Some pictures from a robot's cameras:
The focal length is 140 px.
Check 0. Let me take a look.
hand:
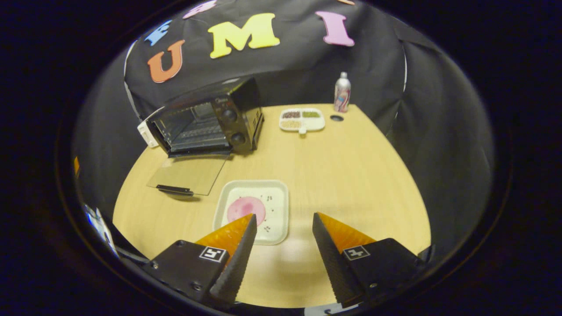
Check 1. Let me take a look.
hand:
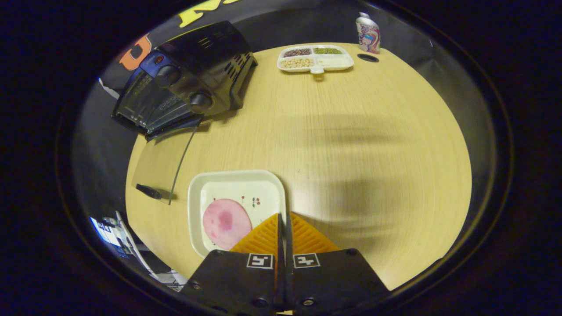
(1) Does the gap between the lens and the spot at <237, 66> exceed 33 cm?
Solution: no
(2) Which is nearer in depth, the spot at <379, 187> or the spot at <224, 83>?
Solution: spot at <379, 187>
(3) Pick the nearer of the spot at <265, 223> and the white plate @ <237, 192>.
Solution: spot at <265, 223>
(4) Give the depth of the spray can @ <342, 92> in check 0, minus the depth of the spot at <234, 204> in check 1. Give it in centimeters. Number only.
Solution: 27.6
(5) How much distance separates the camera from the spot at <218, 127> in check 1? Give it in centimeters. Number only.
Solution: 22.3
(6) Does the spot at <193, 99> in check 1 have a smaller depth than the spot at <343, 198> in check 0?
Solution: yes
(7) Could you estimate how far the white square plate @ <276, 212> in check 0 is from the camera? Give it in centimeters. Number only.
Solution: 25.7
